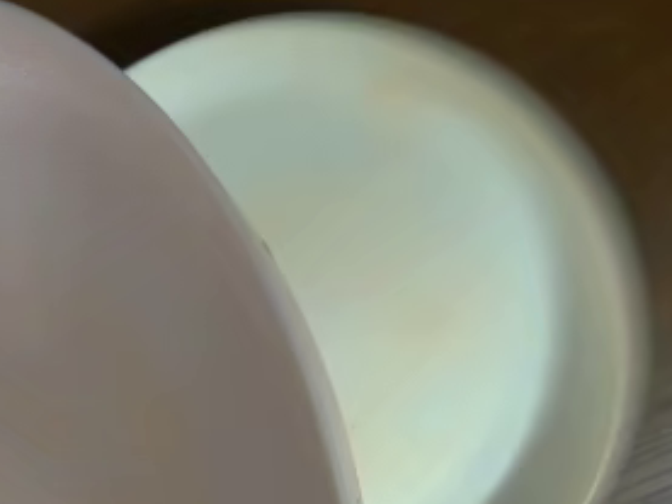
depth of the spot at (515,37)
Approx. 25.0 cm

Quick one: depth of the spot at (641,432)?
Approx. 24.9 cm

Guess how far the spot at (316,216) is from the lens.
Approx. 24.6 cm

